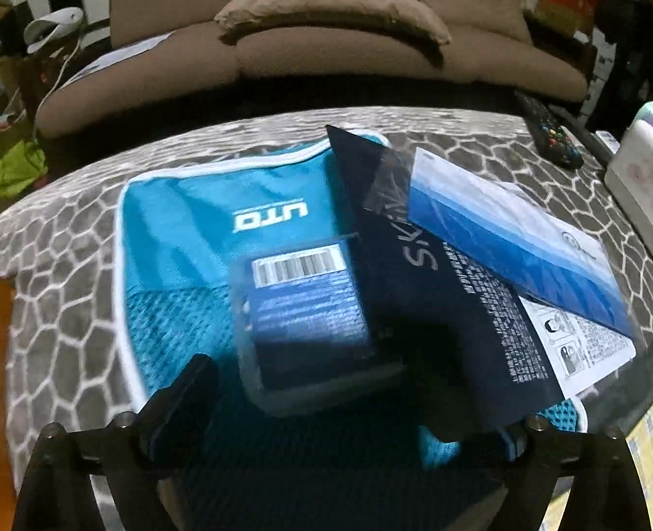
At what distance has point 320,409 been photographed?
0.303 feet

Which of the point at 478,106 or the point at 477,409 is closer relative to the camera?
the point at 477,409

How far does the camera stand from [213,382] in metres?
0.095

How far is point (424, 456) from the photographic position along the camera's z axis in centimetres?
8.8

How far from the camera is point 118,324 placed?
0.101 metres

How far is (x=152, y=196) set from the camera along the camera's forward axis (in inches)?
5.36

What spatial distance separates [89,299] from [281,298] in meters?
0.127

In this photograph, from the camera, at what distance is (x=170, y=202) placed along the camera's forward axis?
0.138m

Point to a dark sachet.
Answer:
(445,300)

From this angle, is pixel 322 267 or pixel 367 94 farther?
pixel 367 94

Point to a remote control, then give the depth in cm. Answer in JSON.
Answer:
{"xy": [554, 139], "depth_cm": 22.0}

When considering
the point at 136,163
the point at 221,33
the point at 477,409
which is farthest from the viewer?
the point at 221,33

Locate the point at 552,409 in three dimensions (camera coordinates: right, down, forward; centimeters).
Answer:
(8.7, 5.5, 8.2)

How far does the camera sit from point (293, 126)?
0.230 metres

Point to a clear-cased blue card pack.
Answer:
(309, 319)

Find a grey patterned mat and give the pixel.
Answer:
(55, 261)

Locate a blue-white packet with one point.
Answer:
[509, 237]

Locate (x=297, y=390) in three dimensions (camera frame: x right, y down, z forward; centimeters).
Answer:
(-0.9, 3.9, 8.7)

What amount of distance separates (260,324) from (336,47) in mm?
662

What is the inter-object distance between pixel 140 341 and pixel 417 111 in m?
0.285

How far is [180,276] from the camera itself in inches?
4.75

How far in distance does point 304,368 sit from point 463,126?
266 millimetres

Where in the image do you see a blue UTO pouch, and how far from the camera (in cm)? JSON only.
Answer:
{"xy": [202, 221], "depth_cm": 14.0}
